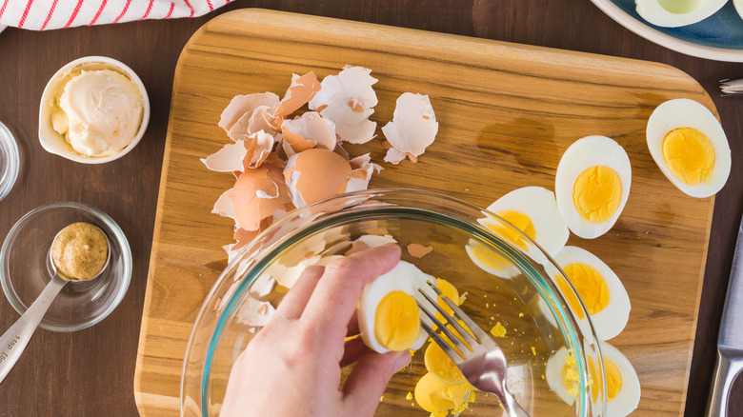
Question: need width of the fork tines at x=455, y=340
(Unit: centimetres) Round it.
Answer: 2 centimetres, roughly.

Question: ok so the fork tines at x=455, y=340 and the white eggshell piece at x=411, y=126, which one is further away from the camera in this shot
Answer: My answer is the white eggshell piece.

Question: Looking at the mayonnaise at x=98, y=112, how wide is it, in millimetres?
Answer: 49 millimetres wide.

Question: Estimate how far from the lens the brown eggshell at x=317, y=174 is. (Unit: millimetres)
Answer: The depth is 370 millimetres.

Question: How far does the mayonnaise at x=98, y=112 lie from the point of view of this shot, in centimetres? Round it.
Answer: Estimated at 39 centimetres.

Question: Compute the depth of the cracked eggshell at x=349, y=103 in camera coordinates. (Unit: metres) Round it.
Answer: Maybe 0.40 metres.

